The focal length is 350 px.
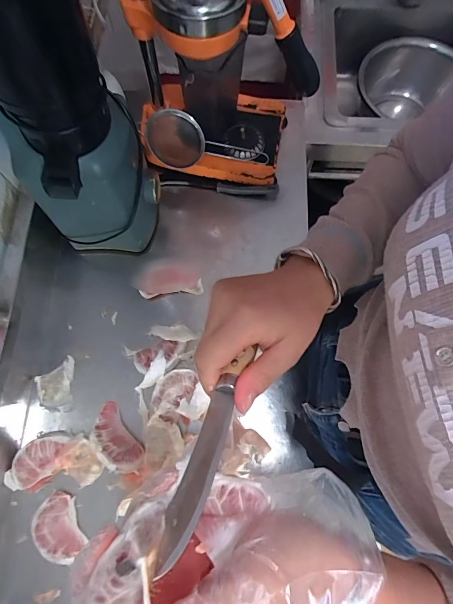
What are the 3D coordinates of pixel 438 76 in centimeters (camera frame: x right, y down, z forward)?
(51.0, -54.4, 84.3)

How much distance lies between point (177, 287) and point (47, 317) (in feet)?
0.690

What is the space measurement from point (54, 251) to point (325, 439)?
1.680 ft

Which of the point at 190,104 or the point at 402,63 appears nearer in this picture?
the point at 190,104

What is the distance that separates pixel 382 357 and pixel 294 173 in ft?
1.489

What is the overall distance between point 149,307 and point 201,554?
1.405ft

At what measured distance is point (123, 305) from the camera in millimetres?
568

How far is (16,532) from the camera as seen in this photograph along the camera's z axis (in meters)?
0.474

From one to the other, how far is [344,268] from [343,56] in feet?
2.837

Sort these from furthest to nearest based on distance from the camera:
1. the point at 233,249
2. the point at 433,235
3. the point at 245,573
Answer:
the point at 233,249 → the point at 433,235 → the point at 245,573

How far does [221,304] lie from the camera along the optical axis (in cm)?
25.0

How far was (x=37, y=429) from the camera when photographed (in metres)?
0.509

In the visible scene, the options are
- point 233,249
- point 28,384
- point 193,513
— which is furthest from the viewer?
point 233,249

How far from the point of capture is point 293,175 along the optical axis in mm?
644

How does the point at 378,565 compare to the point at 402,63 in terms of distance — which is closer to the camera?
the point at 378,565

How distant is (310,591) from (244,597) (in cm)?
4.0

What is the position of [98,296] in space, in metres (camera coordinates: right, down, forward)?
(-0.212, -0.009, 0.579)

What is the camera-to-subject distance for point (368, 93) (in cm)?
91.1

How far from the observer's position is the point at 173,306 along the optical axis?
571 millimetres

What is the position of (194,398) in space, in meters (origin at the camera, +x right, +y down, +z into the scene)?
(-0.046, 0.139, 0.504)

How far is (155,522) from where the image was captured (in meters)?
0.176

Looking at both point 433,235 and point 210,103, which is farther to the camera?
point 210,103

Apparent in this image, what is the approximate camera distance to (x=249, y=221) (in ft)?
2.094
